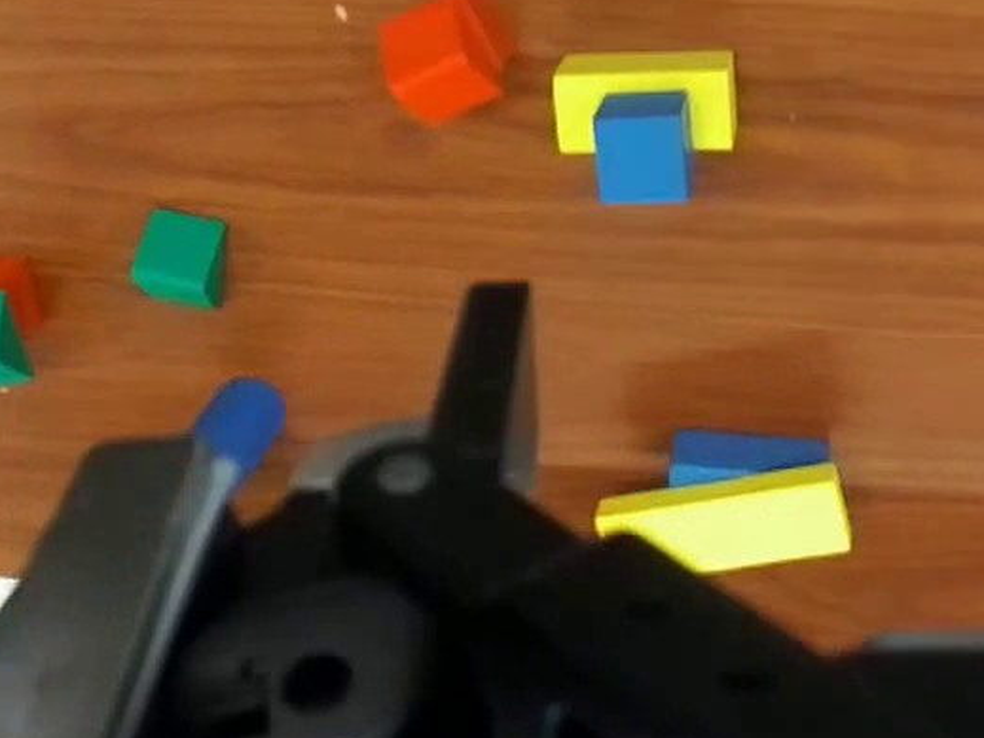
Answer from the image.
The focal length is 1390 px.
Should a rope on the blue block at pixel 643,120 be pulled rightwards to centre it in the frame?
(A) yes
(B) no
B
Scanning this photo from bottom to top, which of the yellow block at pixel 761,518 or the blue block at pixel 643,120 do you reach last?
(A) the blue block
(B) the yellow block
A
